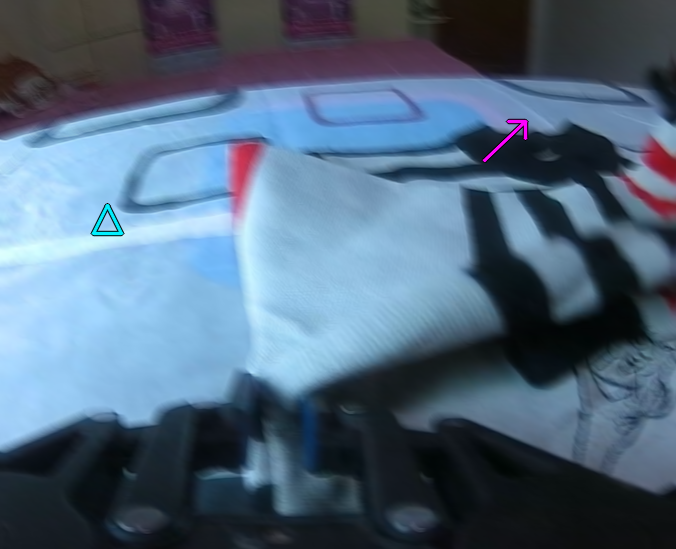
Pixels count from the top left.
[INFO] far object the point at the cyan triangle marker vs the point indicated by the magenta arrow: the point indicated by the magenta arrow
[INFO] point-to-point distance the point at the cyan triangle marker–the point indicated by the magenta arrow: 15.0 inches
